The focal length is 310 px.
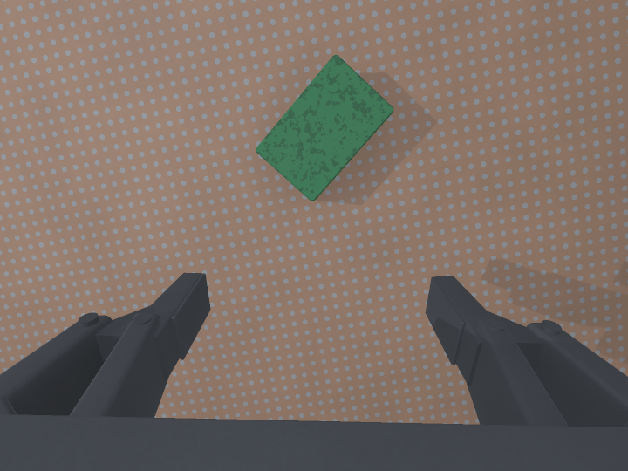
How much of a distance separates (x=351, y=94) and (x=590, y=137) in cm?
19.3

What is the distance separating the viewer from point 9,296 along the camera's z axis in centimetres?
27.6

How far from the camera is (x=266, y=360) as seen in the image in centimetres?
27.6

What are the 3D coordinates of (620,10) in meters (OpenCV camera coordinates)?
(0.226, -0.166, 0.230)

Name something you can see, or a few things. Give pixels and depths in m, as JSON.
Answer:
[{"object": "sponge", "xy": [324, 128], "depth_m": 0.216}]

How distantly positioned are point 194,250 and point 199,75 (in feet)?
0.462

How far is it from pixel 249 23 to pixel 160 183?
144mm

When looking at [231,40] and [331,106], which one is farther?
[231,40]

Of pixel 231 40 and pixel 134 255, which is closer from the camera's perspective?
pixel 231 40

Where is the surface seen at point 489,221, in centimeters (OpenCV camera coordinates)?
(14.3, -1.1, 25.3)

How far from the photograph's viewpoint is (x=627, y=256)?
25.3cm

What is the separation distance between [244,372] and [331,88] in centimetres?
24.3

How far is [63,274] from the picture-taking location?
271mm

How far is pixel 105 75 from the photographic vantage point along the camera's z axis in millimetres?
248

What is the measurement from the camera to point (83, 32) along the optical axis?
24.4 cm

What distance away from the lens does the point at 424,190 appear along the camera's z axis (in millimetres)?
252

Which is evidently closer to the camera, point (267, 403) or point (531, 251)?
point (531, 251)

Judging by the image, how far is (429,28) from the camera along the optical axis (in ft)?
0.772
